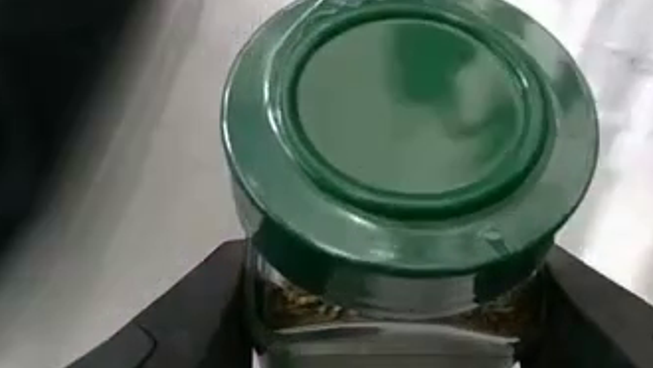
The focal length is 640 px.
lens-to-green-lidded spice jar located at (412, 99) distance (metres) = 0.072
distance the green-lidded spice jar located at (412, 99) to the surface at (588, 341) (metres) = 0.034
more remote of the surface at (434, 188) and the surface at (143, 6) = surface at (143, 6)
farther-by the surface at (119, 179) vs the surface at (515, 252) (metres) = 0.191
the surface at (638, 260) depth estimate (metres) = 0.209
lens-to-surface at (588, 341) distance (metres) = 0.074
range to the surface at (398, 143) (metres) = 0.070
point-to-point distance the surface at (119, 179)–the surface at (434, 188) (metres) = 0.212
